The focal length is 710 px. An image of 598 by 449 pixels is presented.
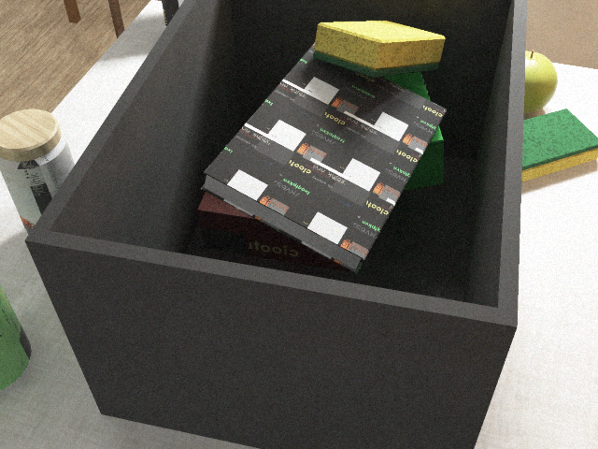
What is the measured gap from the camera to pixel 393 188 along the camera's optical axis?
0.554 meters

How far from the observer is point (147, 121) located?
0.577 meters

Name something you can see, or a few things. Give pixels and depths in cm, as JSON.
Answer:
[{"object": "sponge", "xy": [556, 144], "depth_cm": 79.7}, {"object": "book", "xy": [326, 157], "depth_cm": 55.8}]

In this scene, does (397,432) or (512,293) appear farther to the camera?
(397,432)

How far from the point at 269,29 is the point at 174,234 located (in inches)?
9.54

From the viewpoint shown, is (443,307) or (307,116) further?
(307,116)

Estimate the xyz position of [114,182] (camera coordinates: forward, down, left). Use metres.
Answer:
(0.535, -0.031, 0.138)

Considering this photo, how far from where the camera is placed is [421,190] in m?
0.782

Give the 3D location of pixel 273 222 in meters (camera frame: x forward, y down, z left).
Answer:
(0.527, -0.002, 0.019)

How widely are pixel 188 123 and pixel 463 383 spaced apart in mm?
363

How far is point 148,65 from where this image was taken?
57.5cm

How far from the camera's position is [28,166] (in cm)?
64.1

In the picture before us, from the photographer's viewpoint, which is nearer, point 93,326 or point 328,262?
point 93,326

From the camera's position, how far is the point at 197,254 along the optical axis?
2.372 feet

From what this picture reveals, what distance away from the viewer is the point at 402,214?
0.757 m

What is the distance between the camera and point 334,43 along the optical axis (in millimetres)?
607

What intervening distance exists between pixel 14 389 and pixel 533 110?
63.9 cm

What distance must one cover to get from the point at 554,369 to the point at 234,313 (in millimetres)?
328
